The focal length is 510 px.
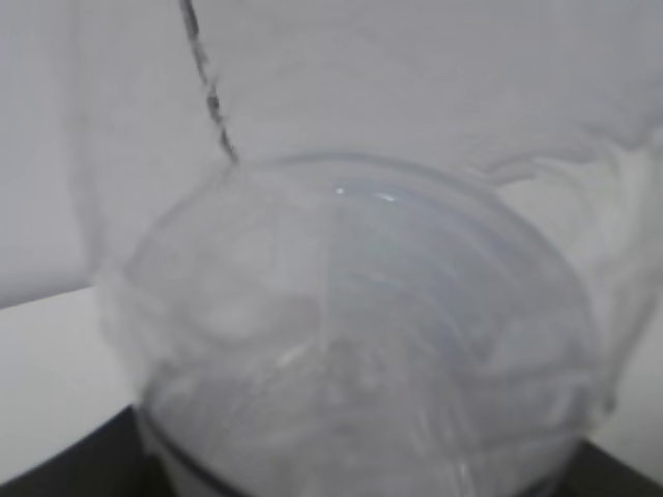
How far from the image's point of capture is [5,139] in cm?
30.6

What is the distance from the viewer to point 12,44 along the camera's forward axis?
282mm

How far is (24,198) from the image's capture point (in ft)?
1.075
